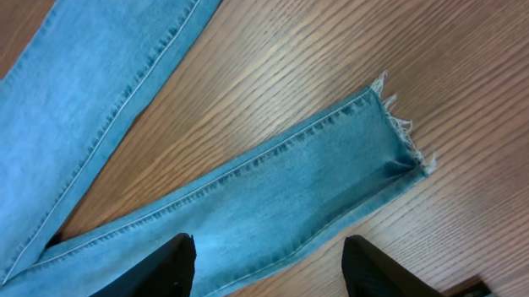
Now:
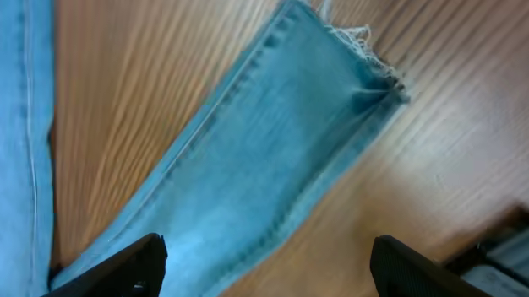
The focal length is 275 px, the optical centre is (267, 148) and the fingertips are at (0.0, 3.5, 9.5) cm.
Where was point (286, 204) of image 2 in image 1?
[309, 230]
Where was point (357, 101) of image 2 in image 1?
[389, 168]
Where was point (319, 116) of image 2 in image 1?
[358, 169]
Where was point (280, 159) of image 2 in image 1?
[318, 194]
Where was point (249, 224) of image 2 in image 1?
[268, 241]
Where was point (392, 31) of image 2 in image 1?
[425, 128]
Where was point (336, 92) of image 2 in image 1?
[377, 157]
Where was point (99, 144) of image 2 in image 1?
[161, 147]
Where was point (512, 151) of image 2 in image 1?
[483, 233]
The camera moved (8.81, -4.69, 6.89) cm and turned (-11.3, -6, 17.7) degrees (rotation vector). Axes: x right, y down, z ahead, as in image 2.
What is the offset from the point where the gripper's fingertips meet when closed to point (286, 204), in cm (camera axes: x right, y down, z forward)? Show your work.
In image 1: (309, 230)
Lens distortion: small
Corrected for the turn = (309, 230) rotated by (11.3, 6, -17.7) degrees = (352, 155)
Shift in x = 352 − 286 = 66 px
Pixels from centre = 352 − 267 = 85 px
Depth = (focal length × move right − pixels from centre × move ahead) ÷ shift = (275 × 8.81 − 85 × 6.89) ÷ 66 = (2422.75 − 585.65) ÷ 66 = 1837.1 ÷ 66 = 27.8 cm
Right of the camera = (x − centre x) × depth ÷ focal length = (286 − 267) × 27.8 ÷ 275 = 1.9 cm
Down from the camera = (y − centre y) × depth ÷ focal length = (204 − 148) × 27.8 ÷ 275 = 5.7 cm
Offset = (right, down, depth) − fingertips = (1.9, 5.7, 27.8) − (0.0, 3.5, 9.5) = (1.9, 2.2, 18.3) cm
Between the fingers? no
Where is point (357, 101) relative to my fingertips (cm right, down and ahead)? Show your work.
In image 1: (389, 168)
Lens distortion: small
Corrected for the turn = (389, 168) rotated by (11.3, 6, -17.7) degrees = (419, 68)
Shift in x = 419 − 357 = 62 px
Pixels from centre = 419 − 267 = 152 px
Depth = (focal length × move right − pixels from centre × move ahead) ÷ shift = (275 × 8.81 − 152 × 6.89) ÷ 62 = (2422.75 − 1047.28) ÷ 62 = 1375.47 ÷ 62 = 22.2 cm
Right of the camera = (x − centre x) × depth ÷ focal length = (357 − 267) × 22.2 ÷ 275 = 7.3 cm
Down from the camera = (y − centre y) × depth ÷ focal length = (101 − 148) × 22.2 ÷ 275 = -3.8 cm
Offset = (right, down, depth) − fingertips = (7.3, -3.8, 22.2) − (0.0, 3.5, 9.5) = (7.3, -7.3, 12.7) cm
Between the fingers? no
